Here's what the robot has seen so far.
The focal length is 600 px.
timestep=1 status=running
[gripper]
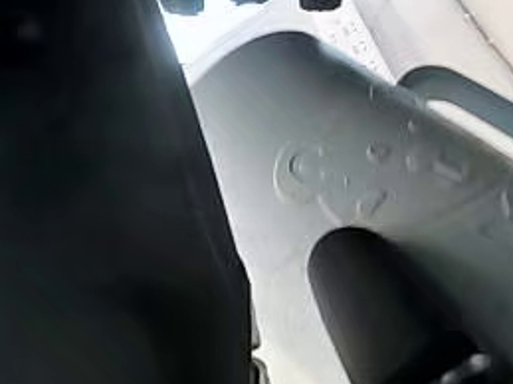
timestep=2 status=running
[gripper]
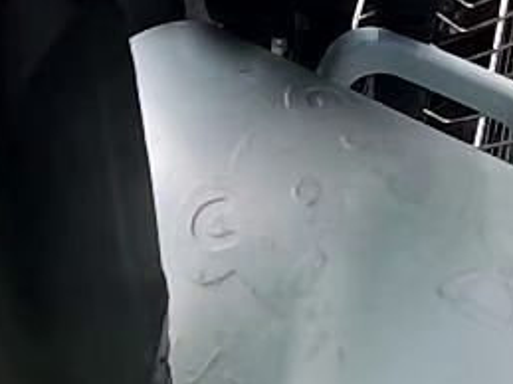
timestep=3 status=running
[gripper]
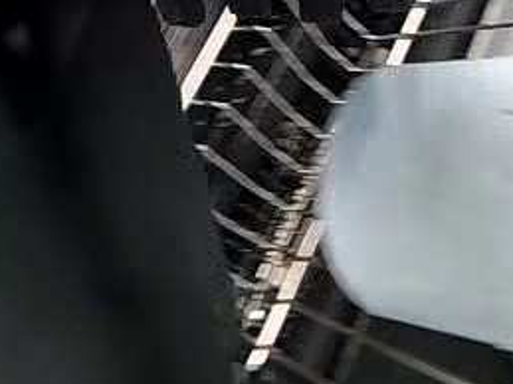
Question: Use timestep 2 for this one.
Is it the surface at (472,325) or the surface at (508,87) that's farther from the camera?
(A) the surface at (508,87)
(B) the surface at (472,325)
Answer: (A) the surface at (508,87)

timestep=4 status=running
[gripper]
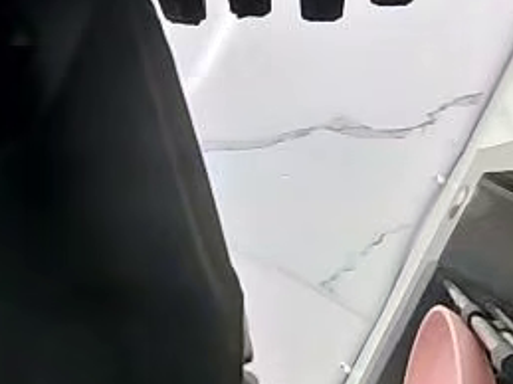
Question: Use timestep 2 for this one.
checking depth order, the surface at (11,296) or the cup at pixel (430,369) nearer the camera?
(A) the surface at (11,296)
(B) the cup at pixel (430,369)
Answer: (A) the surface at (11,296)

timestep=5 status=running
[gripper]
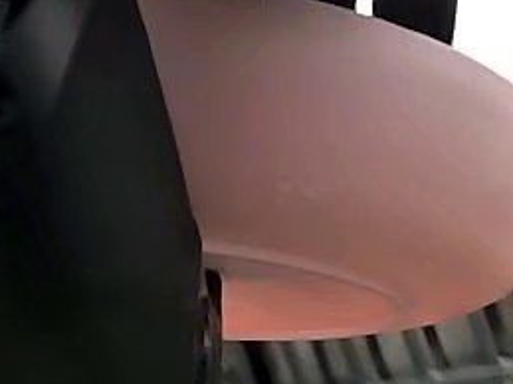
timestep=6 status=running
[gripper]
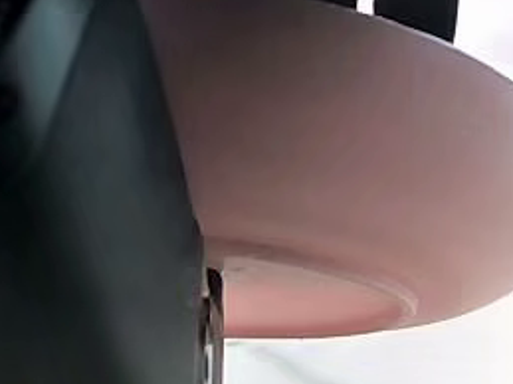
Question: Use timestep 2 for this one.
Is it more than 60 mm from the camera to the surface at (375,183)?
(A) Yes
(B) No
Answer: (A) Yes

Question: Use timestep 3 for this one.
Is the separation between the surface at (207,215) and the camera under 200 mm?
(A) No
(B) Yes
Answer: (B) Yes

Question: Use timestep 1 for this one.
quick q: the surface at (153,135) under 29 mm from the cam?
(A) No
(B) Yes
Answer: (A) No

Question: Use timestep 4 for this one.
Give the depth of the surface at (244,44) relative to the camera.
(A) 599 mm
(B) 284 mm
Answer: (A) 599 mm

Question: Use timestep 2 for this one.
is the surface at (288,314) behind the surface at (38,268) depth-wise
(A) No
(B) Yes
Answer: (B) Yes

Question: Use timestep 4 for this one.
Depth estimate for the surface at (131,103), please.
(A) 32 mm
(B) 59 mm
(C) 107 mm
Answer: (B) 59 mm

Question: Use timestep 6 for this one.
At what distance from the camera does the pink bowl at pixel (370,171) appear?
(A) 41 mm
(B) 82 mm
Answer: (B) 82 mm

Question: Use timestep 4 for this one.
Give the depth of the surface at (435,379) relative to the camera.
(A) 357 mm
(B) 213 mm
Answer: (A) 357 mm

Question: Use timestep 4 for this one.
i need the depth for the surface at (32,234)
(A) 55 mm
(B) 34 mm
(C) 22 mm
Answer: (A) 55 mm

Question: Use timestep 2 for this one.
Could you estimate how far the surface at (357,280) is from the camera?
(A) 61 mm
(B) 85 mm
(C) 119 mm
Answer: (B) 85 mm

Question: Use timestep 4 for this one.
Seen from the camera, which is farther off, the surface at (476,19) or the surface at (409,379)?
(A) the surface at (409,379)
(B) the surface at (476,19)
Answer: (B) the surface at (476,19)

